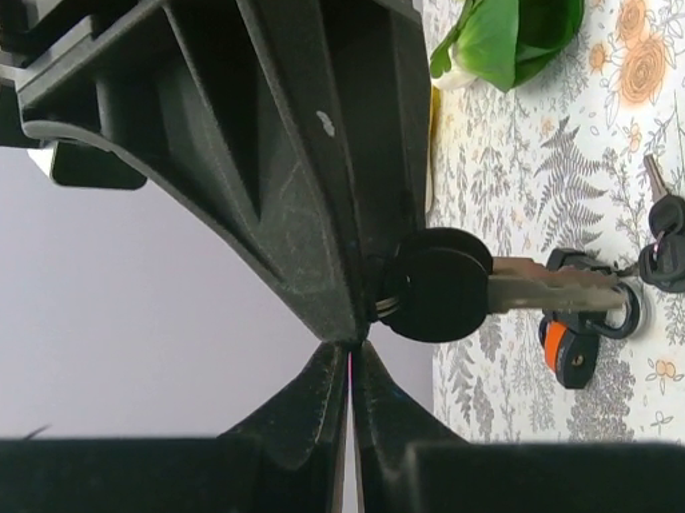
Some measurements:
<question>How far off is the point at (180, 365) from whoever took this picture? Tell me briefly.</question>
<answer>The point at (180, 365) sits about 0.746 m away.</answer>
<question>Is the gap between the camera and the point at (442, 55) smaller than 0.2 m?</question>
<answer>no</answer>
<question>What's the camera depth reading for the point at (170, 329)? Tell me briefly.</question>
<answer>Depth: 0.749 m.</answer>
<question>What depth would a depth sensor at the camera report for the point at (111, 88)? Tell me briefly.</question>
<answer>It's 0.134 m away.</answer>
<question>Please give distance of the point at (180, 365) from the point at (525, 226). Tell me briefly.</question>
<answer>The distance is about 0.509 m.</answer>
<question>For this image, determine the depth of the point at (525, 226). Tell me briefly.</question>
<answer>Depth: 0.505 m.</answer>
